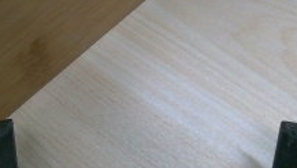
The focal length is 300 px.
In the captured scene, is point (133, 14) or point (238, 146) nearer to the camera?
point (238, 146)

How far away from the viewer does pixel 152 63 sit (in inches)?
4.94

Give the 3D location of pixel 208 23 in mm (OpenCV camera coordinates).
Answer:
(27, -27, 141)

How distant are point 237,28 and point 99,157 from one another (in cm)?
8.6

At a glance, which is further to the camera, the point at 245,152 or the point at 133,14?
the point at 133,14

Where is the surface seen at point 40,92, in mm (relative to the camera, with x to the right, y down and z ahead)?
(-42, 3, 113)

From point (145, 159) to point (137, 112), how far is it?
18 millimetres

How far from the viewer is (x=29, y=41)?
9.5cm

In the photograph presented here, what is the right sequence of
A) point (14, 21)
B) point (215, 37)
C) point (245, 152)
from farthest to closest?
point (215, 37), point (245, 152), point (14, 21)

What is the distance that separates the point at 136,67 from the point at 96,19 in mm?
25

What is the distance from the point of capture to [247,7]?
149 millimetres

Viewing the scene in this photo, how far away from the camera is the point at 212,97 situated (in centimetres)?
11.9

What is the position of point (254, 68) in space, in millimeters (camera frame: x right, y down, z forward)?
(43, -6, 128)

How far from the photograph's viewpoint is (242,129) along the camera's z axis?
11.2 cm

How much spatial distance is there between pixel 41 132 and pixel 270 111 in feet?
0.282

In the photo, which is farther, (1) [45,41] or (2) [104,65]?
(2) [104,65]

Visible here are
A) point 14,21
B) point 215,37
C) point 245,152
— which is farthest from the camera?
point 215,37

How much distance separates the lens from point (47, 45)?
0.339 ft

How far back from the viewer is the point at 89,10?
0.372 ft

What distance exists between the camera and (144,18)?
140 millimetres

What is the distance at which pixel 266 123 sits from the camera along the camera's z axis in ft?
0.374

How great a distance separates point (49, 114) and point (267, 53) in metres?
0.093

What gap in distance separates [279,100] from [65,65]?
85 millimetres
